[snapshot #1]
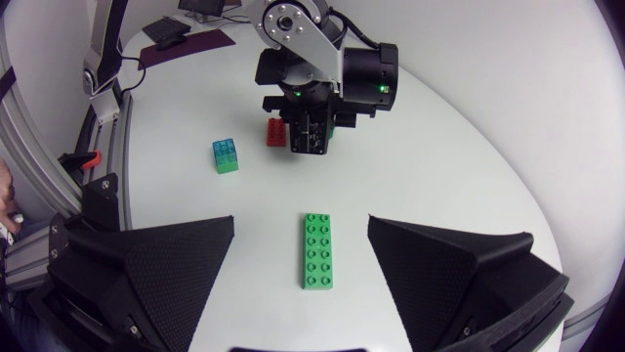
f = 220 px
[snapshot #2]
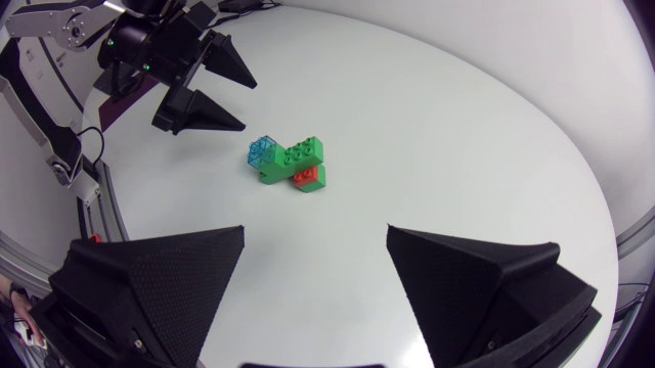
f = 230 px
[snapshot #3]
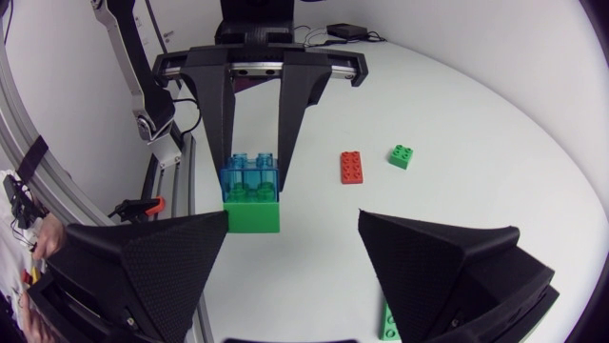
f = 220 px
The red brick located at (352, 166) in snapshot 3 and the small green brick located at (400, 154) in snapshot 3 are 0.082 metres apart.
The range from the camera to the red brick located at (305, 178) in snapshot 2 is 0.295 metres.
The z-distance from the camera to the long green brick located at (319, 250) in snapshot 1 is 0.245 metres.
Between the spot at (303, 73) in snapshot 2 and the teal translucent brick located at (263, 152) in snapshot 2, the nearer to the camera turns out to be the teal translucent brick located at (263, 152) in snapshot 2.
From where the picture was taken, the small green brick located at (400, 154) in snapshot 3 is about 0.323 metres away.
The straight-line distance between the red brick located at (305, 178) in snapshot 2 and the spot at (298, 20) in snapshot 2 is 0.683 metres.
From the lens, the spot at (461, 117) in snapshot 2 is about 0.391 metres away.
